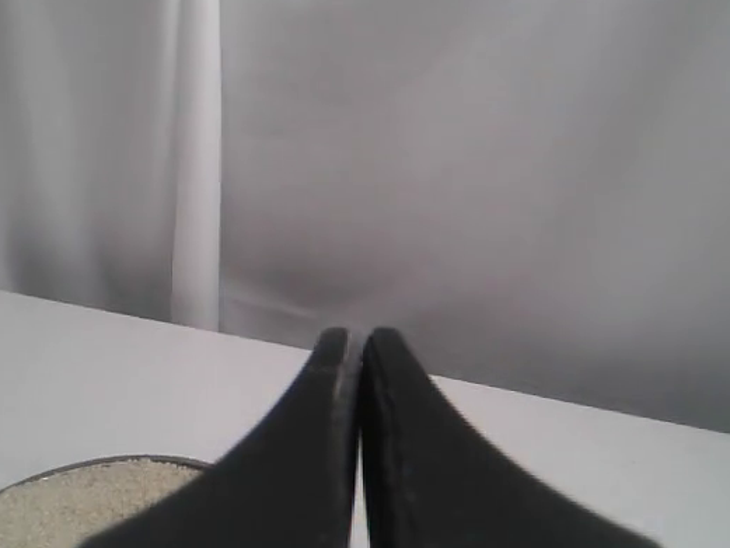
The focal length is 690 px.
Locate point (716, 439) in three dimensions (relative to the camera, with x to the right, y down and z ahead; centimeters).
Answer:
(33.5, 15.7, 68.7)

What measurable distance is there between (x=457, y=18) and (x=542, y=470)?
476 millimetres

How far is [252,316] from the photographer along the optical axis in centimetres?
101.8

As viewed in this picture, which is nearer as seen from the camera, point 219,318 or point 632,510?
point 632,510

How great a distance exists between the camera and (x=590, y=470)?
0.628 m

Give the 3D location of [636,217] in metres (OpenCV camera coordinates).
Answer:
(0.299, -0.062, 0.770)

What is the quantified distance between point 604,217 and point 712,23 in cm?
22.4

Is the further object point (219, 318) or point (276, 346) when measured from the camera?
point (219, 318)

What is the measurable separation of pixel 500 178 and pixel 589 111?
122 millimetres

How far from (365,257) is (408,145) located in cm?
16.6

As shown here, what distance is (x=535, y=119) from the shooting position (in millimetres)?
771

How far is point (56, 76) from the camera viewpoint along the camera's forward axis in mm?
925

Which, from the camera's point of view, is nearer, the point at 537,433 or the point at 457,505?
the point at 457,505

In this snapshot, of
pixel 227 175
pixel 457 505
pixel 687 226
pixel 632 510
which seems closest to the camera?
pixel 457 505

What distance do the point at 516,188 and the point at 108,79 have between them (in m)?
0.550

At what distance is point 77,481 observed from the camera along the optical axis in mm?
530

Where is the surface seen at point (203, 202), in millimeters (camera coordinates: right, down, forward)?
(-213, -94, 904)

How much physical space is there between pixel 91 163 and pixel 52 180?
3.18 inches

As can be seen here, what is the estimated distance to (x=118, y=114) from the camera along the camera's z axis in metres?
0.919

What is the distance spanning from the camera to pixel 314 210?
914mm

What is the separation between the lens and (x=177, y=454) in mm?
617

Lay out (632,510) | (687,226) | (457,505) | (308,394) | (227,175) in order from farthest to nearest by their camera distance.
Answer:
(227,175) → (687,226) → (632,510) → (308,394) → (457,505)

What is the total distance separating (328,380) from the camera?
0.101 metres
